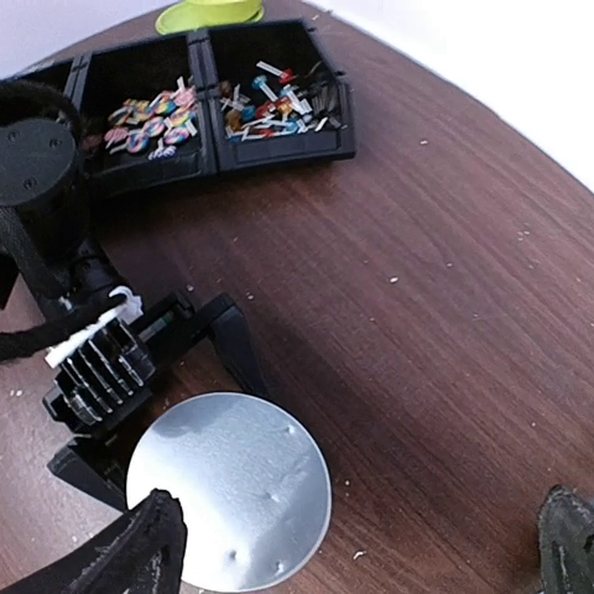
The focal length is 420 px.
the silver lid left or right of hand: Left.
the silver lid forward offset from the gripper tips along the approach axis: 53 mm.
